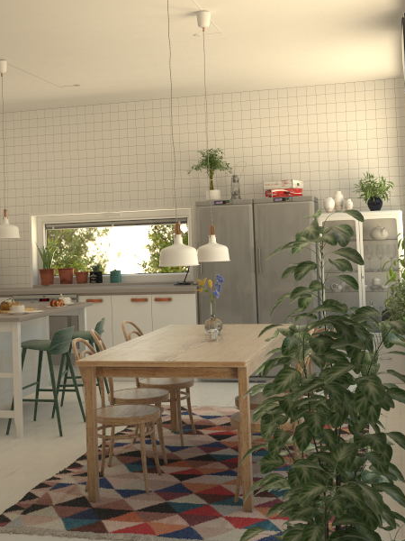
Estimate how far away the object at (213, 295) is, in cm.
511.3
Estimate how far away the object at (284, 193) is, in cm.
784.3
